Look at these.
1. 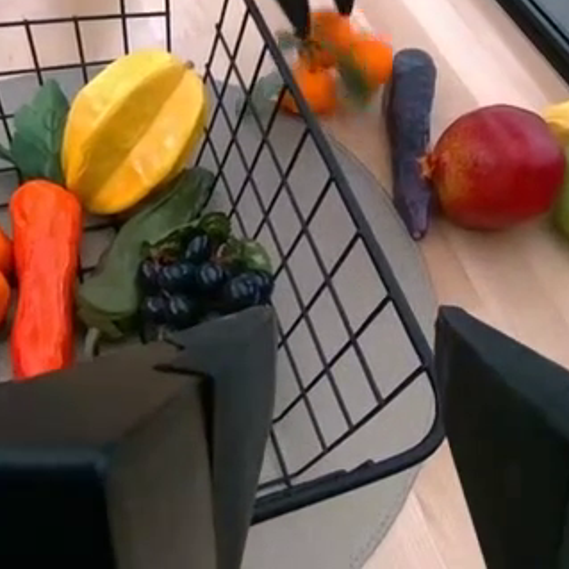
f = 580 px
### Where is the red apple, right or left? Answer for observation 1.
Right

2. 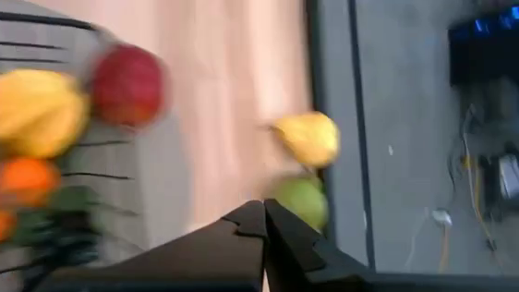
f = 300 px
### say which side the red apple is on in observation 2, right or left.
Left

